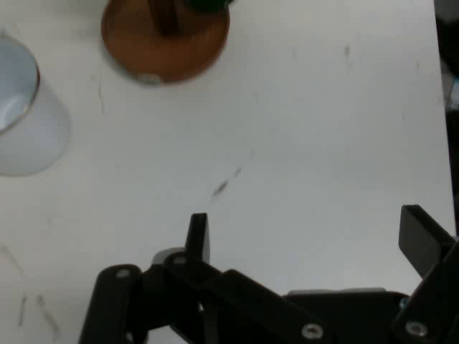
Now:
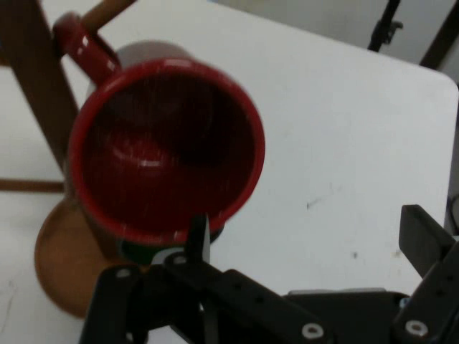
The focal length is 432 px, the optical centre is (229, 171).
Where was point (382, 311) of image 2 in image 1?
on the gripper
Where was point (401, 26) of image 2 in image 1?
out of view
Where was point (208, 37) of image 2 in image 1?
out of view
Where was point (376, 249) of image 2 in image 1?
out of view
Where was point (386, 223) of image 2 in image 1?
out of view
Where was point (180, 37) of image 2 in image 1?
out of view
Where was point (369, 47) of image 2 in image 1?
out of view
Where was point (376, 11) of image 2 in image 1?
out of view
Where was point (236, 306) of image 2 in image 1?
on the gripper
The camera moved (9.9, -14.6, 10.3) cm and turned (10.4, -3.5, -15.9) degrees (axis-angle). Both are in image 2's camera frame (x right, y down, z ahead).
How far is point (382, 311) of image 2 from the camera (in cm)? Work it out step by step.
In image 1: it moves with the camera, so can't triangulate
Depth by eye ≈ 10.8 cm
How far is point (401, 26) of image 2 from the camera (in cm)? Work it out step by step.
In image 1: out of view, so can't triangulate
Depth by eye ≈ 78.7 cm
